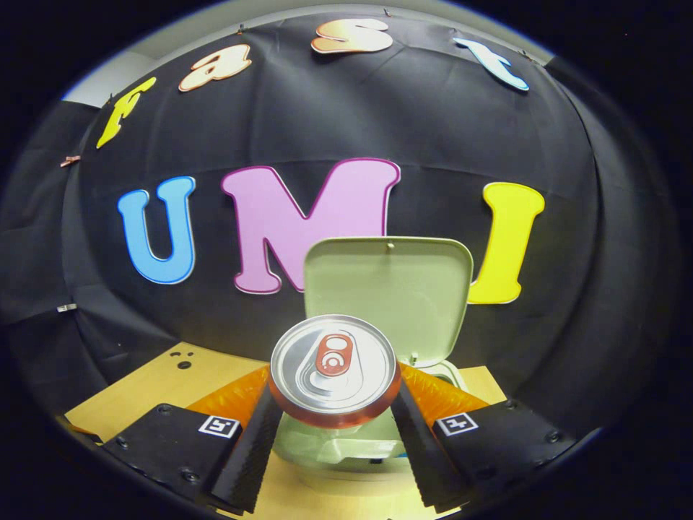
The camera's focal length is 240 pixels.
Question: Find the raised lid and give the pixel. If something is missing from the image, reply "not visible".
Answer: 388,288

Question: how far is it the spot at 145,220 to the spot at 188,189
Report lengths in inches.
Answer: 7.2 inches

Question: What's the distance to the spot at 193,148 from the camera position in inches?
Answer: 15.0 inches

Question: is the pop can at pixel 333,369 closer than 1 inch to the camera
(Y/N)
If something is missing from the image, reply "not visible".
Answer: N

